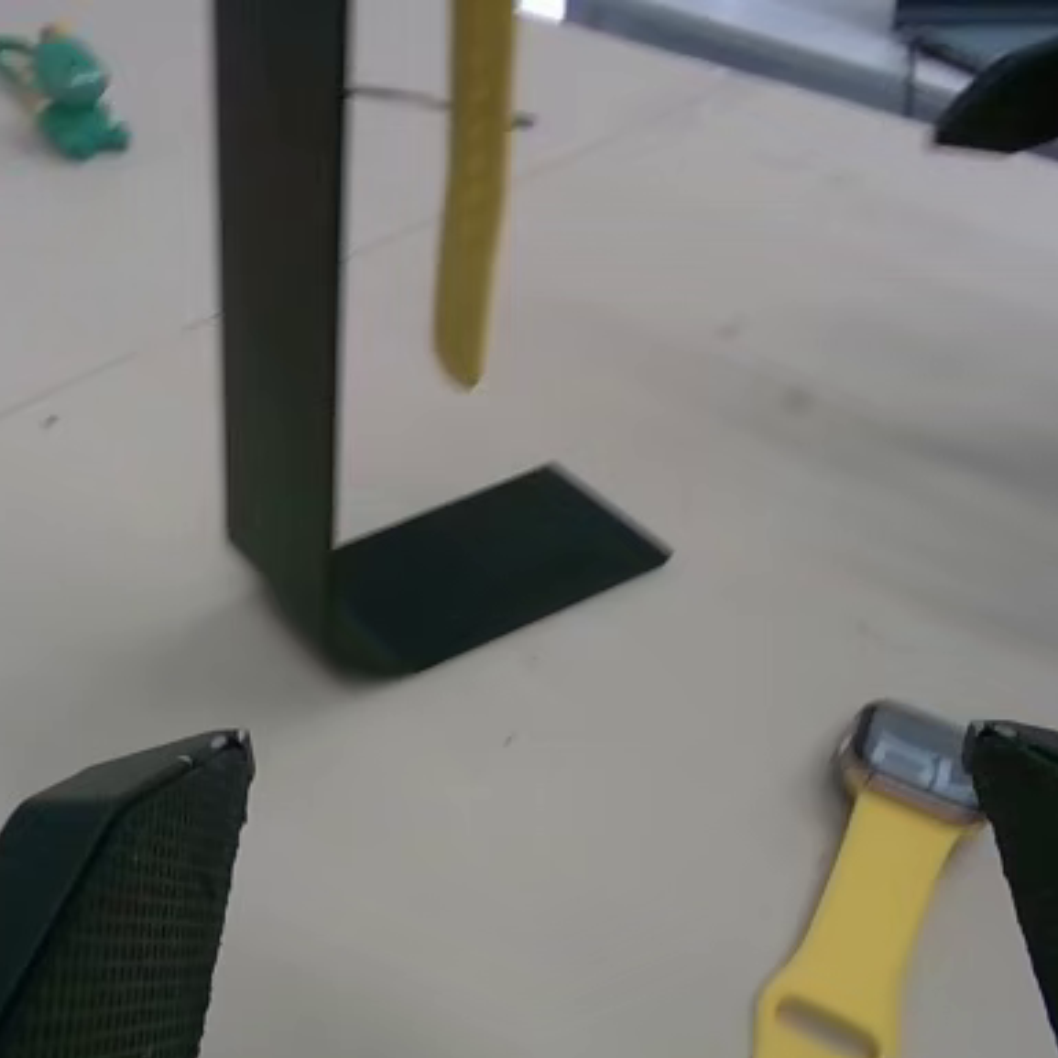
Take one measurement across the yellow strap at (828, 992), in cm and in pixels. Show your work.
Real size ≈ 2.5 cm
Endpoints: (774, 976), (897, 1014)
Size in pixels = sqrt((897 - 774)^2 + (1014 - 976)^2) = 129 px
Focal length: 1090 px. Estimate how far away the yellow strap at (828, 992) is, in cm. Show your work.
Depth = focal length * real size / size in pixels = 1090 * 2.5 / 129 = 21.1 cm
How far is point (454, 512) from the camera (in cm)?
32.9
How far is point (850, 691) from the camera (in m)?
0.294
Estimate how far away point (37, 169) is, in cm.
50.3
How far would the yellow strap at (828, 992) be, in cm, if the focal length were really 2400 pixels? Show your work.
Depth = focal length * real size / size in pixels = 2400 * 2.5 / 129 = 46.5 cm
